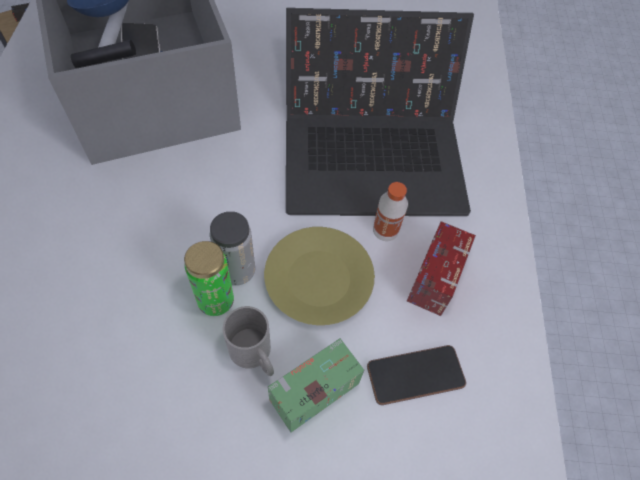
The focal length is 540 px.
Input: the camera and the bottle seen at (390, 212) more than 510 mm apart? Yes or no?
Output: Yes
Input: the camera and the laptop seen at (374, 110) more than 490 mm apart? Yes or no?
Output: Yes
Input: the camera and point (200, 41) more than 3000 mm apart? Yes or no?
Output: No
